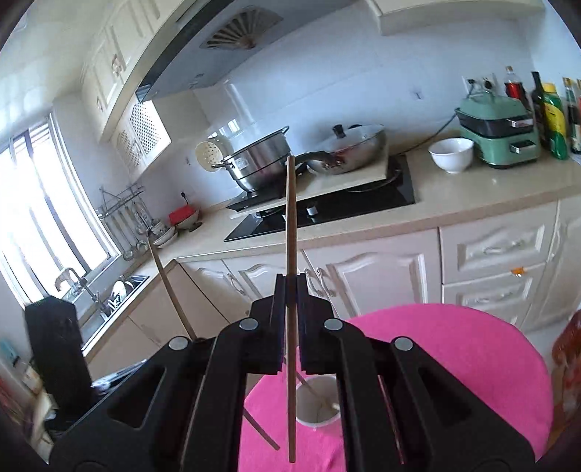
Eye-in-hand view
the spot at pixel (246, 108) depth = 1071 mm
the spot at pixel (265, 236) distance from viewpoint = 812 mm
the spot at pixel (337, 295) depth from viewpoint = 780 mm
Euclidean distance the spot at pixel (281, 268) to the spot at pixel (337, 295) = 221 mm
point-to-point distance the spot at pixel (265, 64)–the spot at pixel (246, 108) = 271 mm
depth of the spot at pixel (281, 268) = 805 mm
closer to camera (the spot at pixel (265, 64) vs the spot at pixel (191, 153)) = The spot at pixel (265, 64)
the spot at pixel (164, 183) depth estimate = 1636 mm
